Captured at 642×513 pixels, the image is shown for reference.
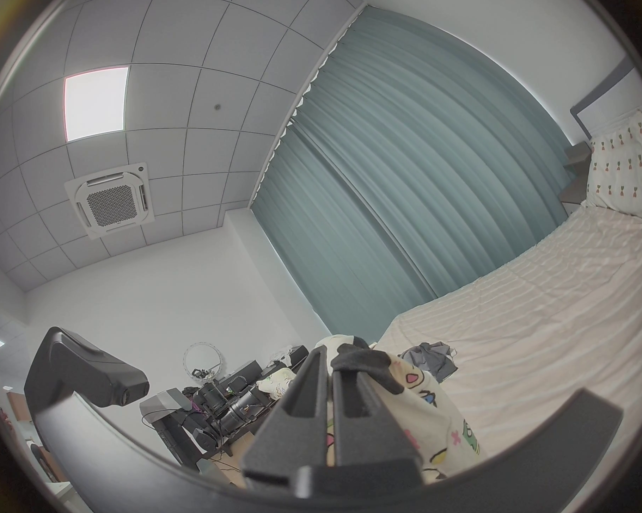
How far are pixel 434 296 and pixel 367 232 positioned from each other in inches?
34.19

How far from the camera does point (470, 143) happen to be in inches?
37.67

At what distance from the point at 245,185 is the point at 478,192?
286.7 centimetres

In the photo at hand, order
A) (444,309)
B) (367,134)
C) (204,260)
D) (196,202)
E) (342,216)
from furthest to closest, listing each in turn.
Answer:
(204,260), (196,202), (342,216), (367,134), (444,309)

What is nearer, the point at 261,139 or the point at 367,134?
the point at 367,134

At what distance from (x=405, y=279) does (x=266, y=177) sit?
2360 millimetres

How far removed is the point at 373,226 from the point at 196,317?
2.479 m

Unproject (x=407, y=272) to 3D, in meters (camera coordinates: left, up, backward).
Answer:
(-0.803, -0.154, -1.587)

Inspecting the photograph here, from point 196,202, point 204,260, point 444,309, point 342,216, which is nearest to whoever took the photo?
point 444,309

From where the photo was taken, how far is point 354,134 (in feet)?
4.968

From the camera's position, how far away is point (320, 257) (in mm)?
2303

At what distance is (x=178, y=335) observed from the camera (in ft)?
6.119

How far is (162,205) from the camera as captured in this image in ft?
6.024

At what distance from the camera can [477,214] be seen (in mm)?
1086

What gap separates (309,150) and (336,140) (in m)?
0.386

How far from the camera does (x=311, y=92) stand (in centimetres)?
163.1

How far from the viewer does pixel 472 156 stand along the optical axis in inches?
38.60

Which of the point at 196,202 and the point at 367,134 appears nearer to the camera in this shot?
the point at 367,134

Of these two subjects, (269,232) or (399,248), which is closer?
(399,248)

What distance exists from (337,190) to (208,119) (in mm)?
1533

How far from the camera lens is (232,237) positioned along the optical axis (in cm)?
284.0

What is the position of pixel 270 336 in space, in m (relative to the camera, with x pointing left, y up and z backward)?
(0.730, -1.154, -2.472)

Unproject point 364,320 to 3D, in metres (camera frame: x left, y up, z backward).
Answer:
(-0.527, -0.786, -2.127)
